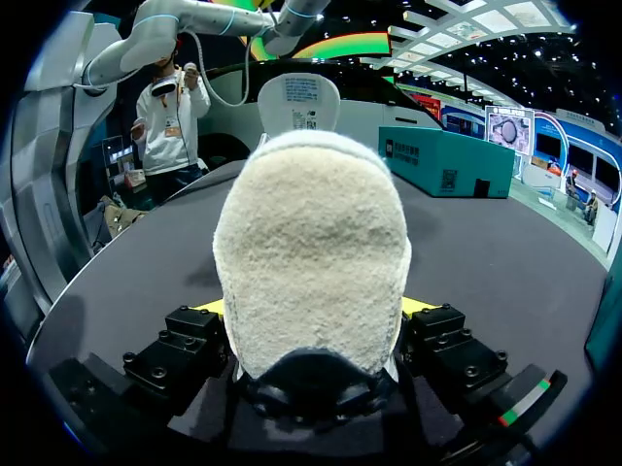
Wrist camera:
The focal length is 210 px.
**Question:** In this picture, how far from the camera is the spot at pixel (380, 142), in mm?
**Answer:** 642

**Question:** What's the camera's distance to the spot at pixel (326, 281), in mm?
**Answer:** 60

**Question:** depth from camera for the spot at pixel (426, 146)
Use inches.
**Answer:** 14.8

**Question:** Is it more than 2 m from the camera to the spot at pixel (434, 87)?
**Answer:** yes

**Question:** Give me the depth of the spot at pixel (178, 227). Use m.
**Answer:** 0.281

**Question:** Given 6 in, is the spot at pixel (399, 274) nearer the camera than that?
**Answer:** yes

